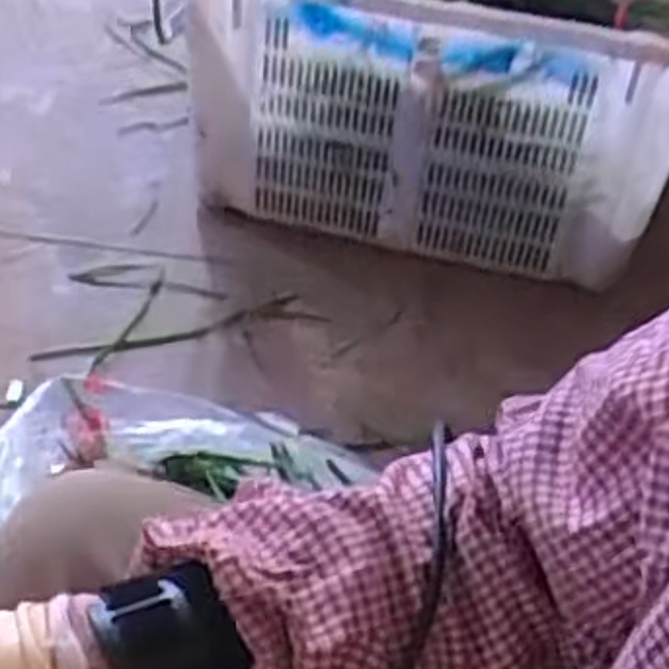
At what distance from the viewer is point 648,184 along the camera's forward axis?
1.46m

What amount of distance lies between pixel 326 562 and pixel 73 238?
120.2 cm

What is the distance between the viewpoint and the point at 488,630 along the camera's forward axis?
1.452 ft

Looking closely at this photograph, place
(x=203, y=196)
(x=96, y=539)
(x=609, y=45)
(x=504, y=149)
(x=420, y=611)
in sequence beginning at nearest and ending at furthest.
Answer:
(x=420, y=611)
(x=96, y=539)
(x=609, y=45)
(x=504, y=149)
(x=203, y=196)

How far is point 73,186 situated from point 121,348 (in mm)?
393

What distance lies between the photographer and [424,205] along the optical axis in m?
1.56

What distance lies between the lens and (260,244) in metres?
1.60

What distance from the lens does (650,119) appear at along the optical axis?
1386mm

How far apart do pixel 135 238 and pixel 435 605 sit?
1.19m

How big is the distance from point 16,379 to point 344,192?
532 mm

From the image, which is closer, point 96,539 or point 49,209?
point 96,539

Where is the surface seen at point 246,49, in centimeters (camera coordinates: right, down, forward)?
(-11.0, -35.2, 146.2)

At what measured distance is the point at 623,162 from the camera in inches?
56.51

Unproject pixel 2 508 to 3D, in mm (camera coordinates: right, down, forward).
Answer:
(-286, 150, 985)

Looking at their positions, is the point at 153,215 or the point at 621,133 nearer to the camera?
the point at 621,133

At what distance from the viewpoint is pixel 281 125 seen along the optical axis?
154.5cm

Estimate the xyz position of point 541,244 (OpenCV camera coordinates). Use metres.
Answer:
(0.265, -0.115, 1.543)

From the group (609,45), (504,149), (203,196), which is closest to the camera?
(609,45)

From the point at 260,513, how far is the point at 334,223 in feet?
3.95

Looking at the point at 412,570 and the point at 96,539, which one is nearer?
the point at 412,570

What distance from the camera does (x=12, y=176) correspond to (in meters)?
1.70

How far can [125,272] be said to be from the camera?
150.9 cm

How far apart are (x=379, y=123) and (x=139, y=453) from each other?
0.59 metres
